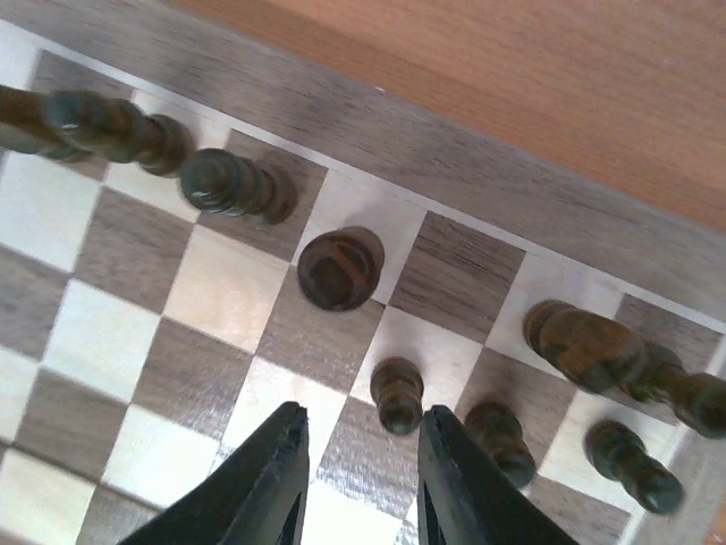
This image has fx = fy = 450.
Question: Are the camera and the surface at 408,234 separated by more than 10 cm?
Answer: yes

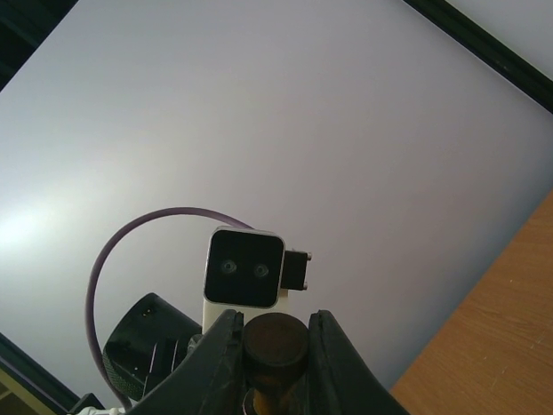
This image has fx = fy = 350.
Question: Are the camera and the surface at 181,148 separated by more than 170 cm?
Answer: no

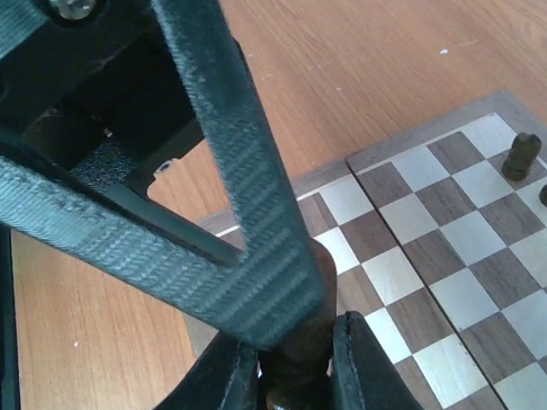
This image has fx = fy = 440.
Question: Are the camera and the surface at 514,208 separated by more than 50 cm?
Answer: no

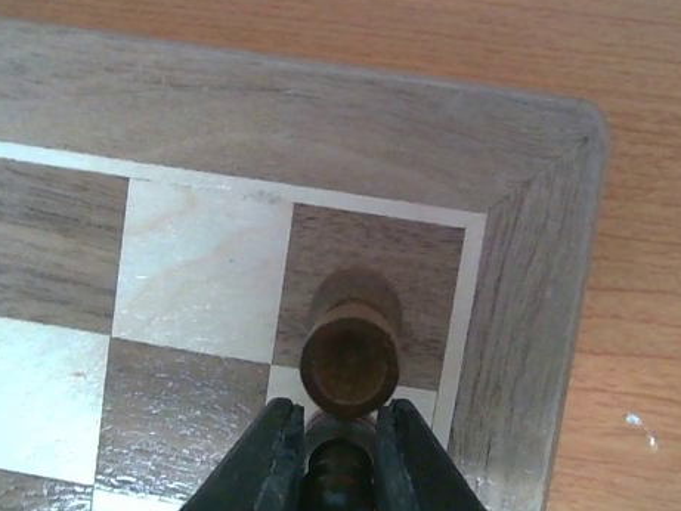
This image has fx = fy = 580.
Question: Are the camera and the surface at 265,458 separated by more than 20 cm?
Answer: no

